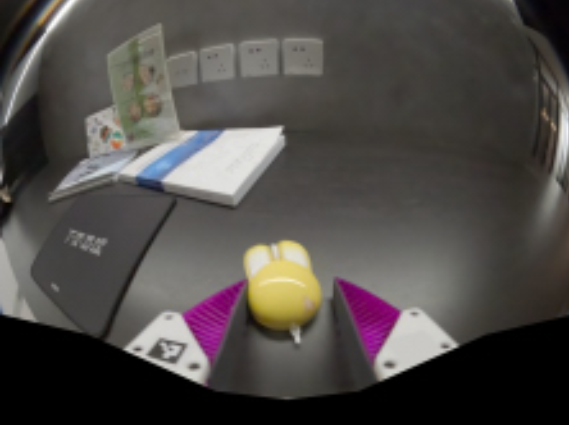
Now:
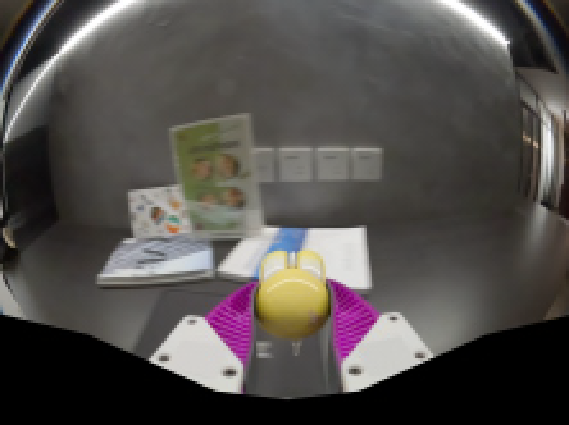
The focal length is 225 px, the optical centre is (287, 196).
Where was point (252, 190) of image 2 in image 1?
[166, 94]
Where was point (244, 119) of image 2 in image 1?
[158, 28]
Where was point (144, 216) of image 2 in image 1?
[96, 136]
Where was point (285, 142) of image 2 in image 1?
[206, 42]
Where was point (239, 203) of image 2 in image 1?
[157, 109]
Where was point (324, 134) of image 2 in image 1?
[247, 28]
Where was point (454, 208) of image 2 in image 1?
[439, 130]
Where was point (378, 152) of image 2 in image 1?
[315, 43]
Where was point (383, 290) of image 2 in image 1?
[265, 203]
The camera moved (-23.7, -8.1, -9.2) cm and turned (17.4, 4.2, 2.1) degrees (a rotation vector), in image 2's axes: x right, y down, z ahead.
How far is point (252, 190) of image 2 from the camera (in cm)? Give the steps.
Same point in image 1: (166, 94)
Lens distortion: too large to triangulate
Depth by eye: about 54.8 cm
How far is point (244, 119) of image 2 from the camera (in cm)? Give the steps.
Same point in image 1: (158, 28)
Lens distortion: too large to triangulate
Depth by eye: about 49.2 cm
